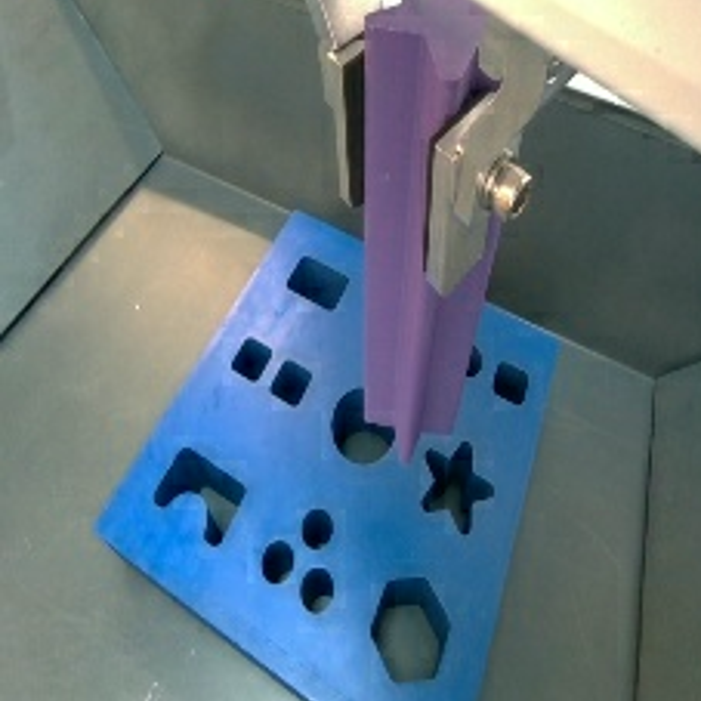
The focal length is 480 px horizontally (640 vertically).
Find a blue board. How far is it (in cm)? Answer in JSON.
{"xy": [260, 498], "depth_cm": 29.4}
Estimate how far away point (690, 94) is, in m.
0.063
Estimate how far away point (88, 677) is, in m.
0.291
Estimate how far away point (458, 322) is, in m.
0.179
